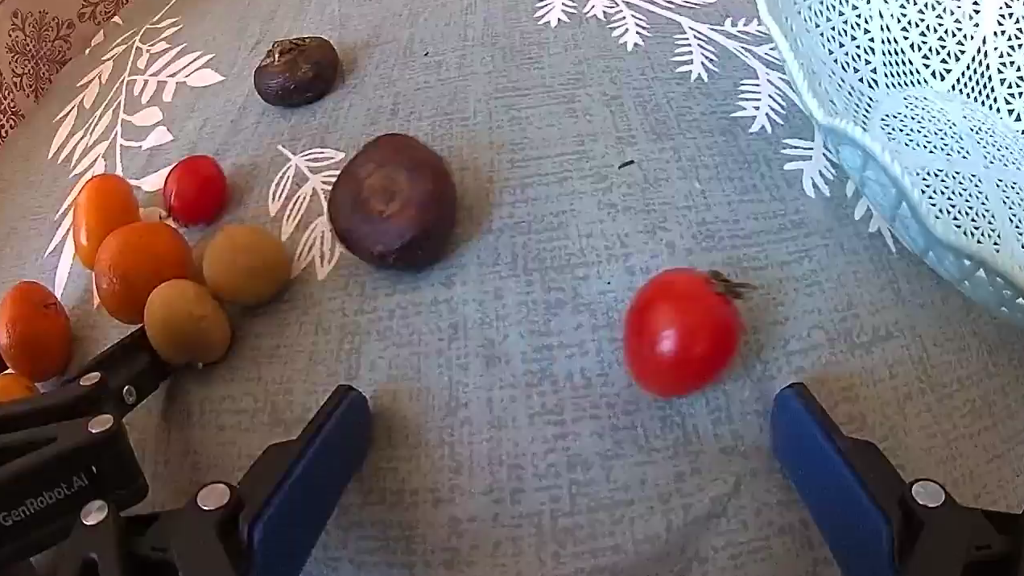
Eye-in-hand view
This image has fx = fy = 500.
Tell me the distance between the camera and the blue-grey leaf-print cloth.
17.6cm
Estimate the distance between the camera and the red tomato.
9.7cm
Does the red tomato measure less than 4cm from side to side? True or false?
true
